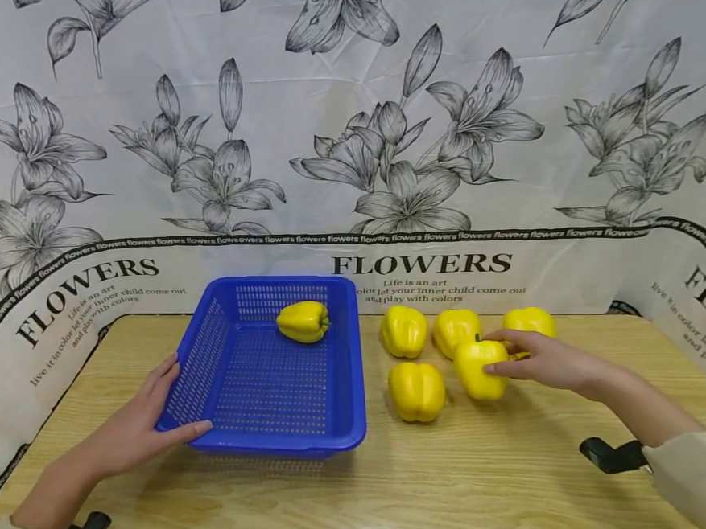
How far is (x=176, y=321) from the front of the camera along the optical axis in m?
0.757

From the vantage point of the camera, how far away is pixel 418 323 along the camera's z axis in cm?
67.5

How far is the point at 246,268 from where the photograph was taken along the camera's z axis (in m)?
0.681

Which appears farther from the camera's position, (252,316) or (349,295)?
(252,316)

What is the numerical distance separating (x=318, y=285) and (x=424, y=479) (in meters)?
0.363

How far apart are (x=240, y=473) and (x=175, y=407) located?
12.9cm

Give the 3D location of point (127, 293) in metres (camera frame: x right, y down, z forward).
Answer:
(-0.442, 0.065, 0.703)

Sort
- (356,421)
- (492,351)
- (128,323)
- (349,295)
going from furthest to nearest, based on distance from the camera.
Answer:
(128,323)
(349,295)
(492,351)
(356,421)

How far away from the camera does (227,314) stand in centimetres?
69.7

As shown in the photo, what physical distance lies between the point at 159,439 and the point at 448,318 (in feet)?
1.558

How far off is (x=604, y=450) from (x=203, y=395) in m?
0.493

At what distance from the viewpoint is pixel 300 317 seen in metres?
0.656

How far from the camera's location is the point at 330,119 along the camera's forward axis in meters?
0.540

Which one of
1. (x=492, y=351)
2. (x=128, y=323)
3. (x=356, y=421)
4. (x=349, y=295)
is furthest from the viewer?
(x=128, y=323)

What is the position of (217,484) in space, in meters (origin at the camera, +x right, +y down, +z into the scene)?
(-0.173, 0.315, 0.473)

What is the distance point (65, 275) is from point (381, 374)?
56.4 cm

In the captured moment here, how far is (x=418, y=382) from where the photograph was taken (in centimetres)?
55.1

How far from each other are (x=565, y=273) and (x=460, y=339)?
9.31 inches

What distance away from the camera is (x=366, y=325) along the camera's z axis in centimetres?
74.4

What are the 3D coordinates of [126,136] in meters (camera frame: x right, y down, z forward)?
(-0.328, -0.207, 0.521)

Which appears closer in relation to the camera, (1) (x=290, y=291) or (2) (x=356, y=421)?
(2) (x=356, y=421)

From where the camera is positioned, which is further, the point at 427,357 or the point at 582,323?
the point at 582,323

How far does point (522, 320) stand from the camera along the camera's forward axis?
2.251ft
